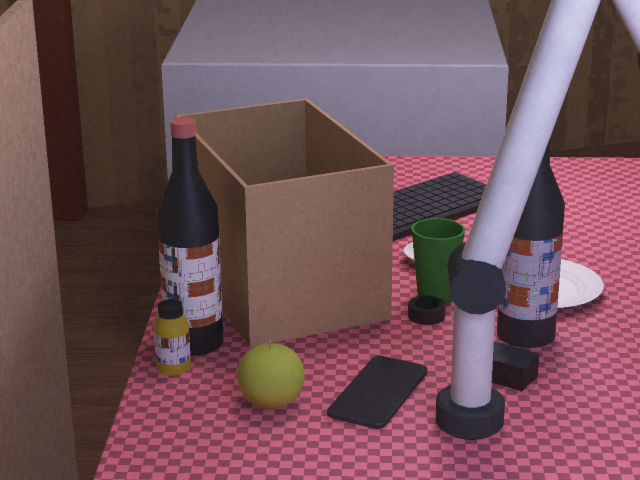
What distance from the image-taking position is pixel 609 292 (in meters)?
1.84

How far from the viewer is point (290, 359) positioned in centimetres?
154.1

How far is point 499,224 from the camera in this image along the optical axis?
4.613ft

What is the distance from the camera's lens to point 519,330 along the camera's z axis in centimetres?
169.1

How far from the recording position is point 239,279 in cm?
170.2

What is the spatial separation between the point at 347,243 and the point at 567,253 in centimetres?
42.2

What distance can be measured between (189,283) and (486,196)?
42.4 cm

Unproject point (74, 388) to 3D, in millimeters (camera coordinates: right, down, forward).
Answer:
(-578, 350, 3122)

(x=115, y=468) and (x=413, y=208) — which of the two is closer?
(x=115, y=468)

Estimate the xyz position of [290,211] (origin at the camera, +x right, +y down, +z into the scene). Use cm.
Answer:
(-3.7, -3.6, 165.3)

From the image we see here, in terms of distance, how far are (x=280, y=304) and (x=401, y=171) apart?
642mm

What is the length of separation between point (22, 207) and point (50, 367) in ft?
1.16

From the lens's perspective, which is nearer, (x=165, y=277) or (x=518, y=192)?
(x=518, y=192)

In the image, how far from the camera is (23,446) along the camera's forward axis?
2.25 metres

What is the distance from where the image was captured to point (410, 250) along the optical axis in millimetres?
1952

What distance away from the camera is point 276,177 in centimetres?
196.3

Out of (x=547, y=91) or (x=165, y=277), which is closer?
(x=547, y=91)

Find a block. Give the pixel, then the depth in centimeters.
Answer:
[514,366], 159.1 centimeters
